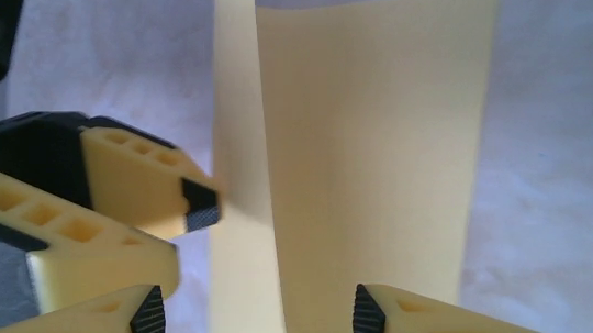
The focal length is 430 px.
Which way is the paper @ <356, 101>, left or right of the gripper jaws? Right.
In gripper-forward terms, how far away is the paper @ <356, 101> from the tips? Approximately 108 millimeters.
